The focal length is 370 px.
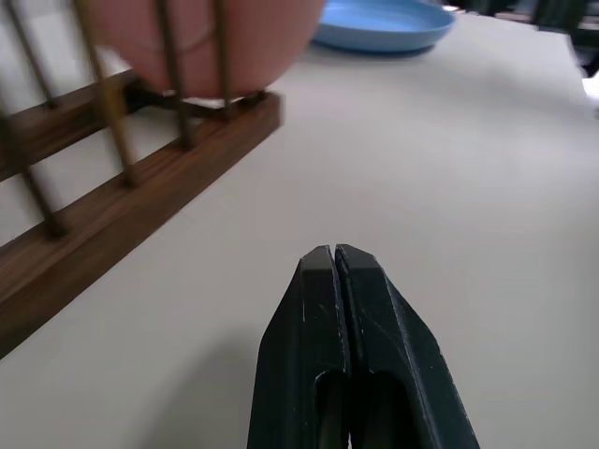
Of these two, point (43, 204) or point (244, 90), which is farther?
point (244, 90)

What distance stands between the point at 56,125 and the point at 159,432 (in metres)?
0.193

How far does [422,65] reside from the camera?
1.177ft

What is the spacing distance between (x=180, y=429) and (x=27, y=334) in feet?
0.209

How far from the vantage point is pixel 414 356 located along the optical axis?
0.061 meters

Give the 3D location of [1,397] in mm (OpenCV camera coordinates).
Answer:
(-88, 51, 107)

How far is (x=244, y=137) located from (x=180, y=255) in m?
0.087

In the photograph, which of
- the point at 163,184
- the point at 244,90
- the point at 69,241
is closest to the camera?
the point at 69,241

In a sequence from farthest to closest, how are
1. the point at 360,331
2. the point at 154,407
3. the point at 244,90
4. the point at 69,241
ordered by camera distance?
the point at 244,90 → the point at 69,241 → the point at 154,407 → the point at 360,331

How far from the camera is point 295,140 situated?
235mm

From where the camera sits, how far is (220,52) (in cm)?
18.0

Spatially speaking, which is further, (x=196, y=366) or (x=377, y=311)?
(x=196, y=366)

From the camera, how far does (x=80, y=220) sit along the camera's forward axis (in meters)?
0.137

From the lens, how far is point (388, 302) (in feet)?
0.229

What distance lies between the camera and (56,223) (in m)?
0.126

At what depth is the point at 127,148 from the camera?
143mm

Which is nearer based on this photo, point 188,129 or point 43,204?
point 43,204

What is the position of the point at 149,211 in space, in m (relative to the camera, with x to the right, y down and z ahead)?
(-0.064, -0.006, 0.157)

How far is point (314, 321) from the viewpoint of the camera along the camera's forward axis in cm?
6.5

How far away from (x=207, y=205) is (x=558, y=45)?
0.488 meters

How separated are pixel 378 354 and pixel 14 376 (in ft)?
0.381

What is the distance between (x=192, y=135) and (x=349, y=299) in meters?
0.137

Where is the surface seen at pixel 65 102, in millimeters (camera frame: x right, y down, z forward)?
(-145, -77, 226)
